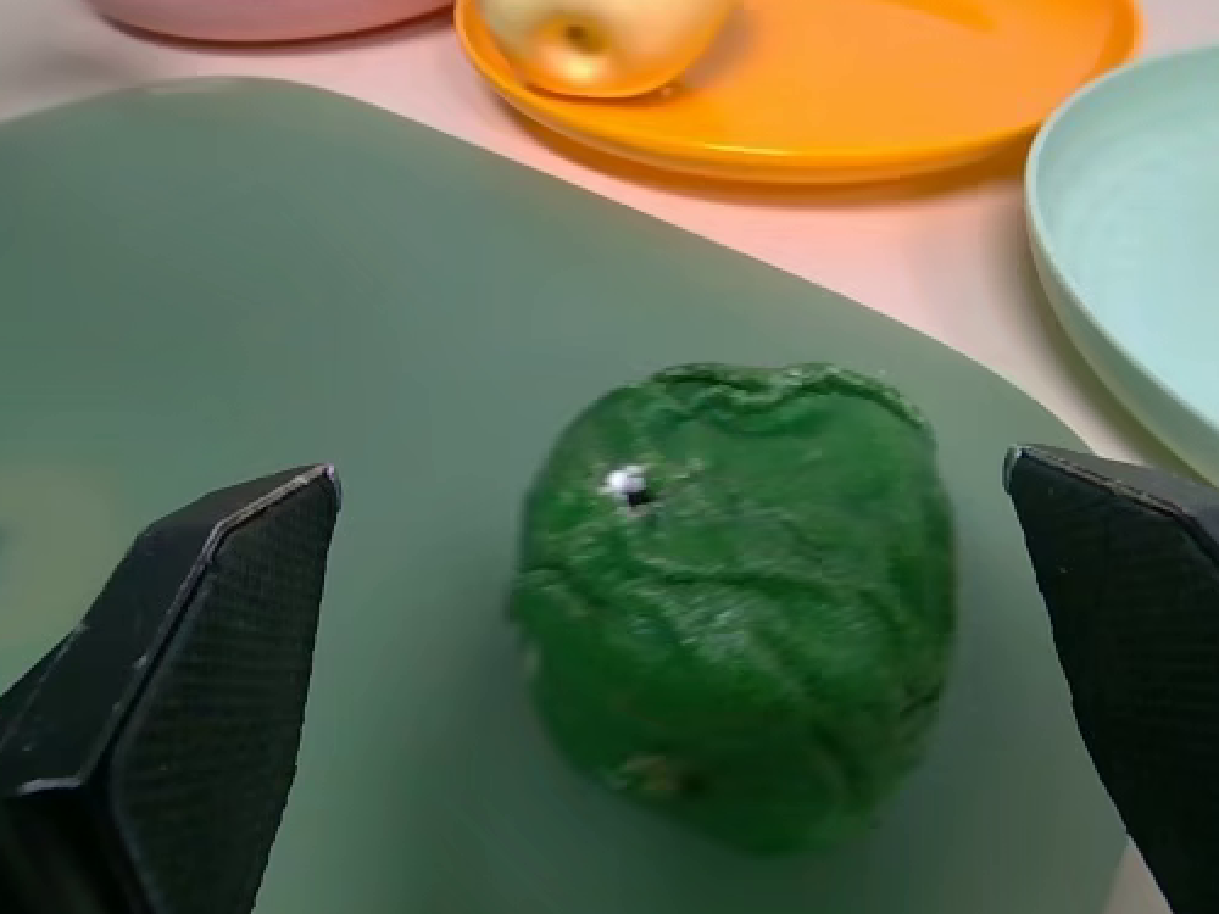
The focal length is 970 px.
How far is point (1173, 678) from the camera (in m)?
0.07
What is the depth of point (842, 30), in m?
0.30
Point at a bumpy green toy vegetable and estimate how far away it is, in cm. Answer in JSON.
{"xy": [735, 600], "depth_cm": 9.8}
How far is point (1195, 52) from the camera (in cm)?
24.3
